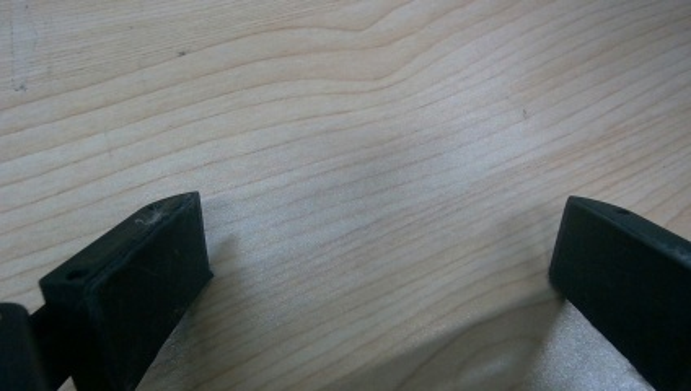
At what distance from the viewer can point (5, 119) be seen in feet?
0.38

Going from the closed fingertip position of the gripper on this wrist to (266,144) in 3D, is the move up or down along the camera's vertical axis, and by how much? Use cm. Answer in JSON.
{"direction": "up", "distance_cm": 2.4}

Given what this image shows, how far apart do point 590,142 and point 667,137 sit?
26 millimetres

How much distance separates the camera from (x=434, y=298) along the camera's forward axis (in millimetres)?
93

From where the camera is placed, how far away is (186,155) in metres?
0.11

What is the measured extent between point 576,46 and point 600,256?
99 millimetres

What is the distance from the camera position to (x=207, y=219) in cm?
10.3

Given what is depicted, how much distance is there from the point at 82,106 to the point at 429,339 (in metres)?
0.13

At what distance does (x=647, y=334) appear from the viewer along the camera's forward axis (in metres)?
0.06

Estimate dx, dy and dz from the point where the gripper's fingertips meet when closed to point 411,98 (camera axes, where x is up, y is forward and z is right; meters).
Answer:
(0.041, 0.008, 0.013)

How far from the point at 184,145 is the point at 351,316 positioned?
74 millimetres

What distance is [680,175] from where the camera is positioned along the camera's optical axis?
4.30 inches

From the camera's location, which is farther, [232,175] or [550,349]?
[232,175]

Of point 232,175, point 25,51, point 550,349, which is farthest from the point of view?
point 25,51

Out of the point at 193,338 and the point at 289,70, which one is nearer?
the point at 193,338

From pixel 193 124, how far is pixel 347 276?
0.233ft

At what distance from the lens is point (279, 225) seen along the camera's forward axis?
0.334 feet

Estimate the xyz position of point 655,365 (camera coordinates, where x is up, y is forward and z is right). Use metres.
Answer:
(-0.030, 0.062, 0.055)

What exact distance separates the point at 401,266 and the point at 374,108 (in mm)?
54

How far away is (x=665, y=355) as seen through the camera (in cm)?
6.1

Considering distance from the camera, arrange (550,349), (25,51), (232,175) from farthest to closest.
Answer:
(25,51)
(232,175)
(550,349)

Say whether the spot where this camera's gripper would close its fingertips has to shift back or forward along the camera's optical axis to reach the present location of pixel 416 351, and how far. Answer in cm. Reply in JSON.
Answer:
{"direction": "back", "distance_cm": 2.5}

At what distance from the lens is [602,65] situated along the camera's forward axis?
128 millimetres

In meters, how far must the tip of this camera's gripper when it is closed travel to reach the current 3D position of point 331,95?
0.04

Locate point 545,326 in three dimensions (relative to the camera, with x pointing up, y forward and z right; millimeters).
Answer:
(-34, 90, 51)

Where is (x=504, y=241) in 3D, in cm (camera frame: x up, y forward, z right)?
(-1.3, 10.0, 4.5)
